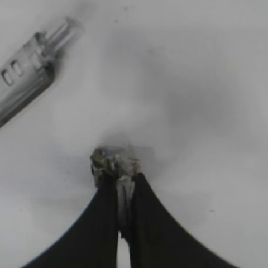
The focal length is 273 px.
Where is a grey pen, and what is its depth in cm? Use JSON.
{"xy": [7, 106], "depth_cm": 10.2}
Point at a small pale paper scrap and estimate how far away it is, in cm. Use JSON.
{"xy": [114, 159], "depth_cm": 11.5}
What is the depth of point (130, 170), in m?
0.114
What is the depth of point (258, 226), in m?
0.139
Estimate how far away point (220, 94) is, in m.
0.109
